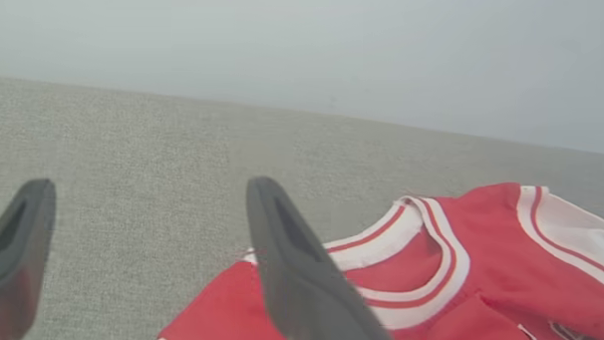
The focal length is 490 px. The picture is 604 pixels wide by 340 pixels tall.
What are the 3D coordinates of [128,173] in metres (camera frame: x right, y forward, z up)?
(-0.119, 0.324, -0.003)

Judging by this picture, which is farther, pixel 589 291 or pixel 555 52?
pixel 555 52

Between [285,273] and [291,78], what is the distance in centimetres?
59.7

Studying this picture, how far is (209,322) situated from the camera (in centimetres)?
23.7

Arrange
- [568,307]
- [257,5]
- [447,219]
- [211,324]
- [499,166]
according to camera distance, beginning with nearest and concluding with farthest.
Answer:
1. [211,324]
2. [568,307]
3. [447,219]
4. [499,166]
5. [257,5]

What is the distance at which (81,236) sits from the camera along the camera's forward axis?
0.864ft

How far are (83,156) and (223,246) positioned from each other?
5.01 inches

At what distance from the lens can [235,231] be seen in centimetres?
30.9

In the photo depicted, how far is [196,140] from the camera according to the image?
0.392 metres

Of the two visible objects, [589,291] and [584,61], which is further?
[584,61]

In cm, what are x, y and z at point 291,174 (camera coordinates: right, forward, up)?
(-0.9, 38.2, -0.4)

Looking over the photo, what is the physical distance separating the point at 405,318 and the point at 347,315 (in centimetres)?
21.3

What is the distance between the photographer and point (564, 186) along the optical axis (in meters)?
0.498

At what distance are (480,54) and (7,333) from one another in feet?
2.361

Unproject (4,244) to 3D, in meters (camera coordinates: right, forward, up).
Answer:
(-0.050, 0.074, -0.013)

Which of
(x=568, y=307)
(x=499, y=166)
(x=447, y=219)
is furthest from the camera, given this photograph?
(x=499, y=166)

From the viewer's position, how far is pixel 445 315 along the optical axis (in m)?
0.284

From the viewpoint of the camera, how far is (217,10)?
1.925 ft

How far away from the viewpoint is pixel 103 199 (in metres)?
0.295

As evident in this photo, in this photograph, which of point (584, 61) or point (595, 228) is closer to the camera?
point (595, 228)

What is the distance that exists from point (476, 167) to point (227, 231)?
0.882ft

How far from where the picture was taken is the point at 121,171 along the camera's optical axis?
324 millimetres

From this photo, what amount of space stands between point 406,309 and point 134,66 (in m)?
0.462
